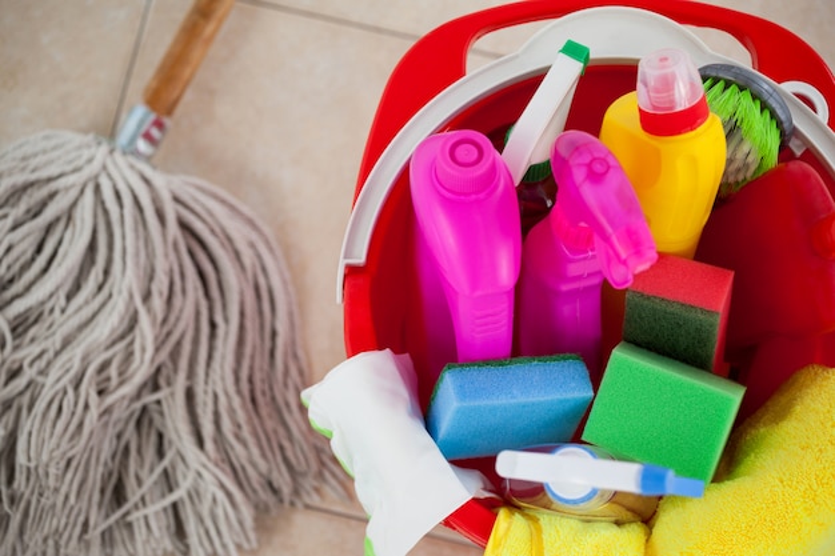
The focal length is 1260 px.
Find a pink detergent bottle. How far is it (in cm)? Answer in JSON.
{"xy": [580, 251], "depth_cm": 85.6}
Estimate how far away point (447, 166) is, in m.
0.805
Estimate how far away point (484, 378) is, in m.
0.864
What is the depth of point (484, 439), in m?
0.894
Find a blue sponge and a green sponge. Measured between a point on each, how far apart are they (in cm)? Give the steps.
Blue sponge: at (507, 404), depth ≈ 85.1 cm
Green sponge: at (663, 412), depth ≈ 82.7 cm
Gap across the image ≈ 10.1 cm
Depth gap = 85.1 − 82.7 = 2.4 cm
Straight-line distance = √(gap across the image² + depth gap²) = √(10.1² + 2.4²) = 10.4 cm
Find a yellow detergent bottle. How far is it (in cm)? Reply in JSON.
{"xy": [670, 150], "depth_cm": 82.0}
